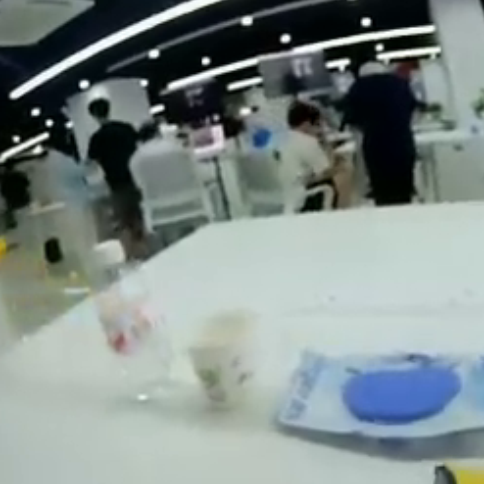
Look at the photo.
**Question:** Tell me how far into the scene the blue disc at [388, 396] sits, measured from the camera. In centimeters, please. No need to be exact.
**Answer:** Approximately 33 cm

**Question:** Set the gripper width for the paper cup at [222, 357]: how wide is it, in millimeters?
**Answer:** Approximately 60 mm

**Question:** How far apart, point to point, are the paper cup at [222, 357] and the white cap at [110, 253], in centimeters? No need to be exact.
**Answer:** Approximately 15 cm

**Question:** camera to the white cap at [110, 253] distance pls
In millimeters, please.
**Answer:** Approximately 416 mm

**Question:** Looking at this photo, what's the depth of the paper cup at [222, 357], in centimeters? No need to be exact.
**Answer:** Approximately 37 cm

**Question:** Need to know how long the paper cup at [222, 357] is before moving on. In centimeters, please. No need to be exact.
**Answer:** Approximately 9 cm

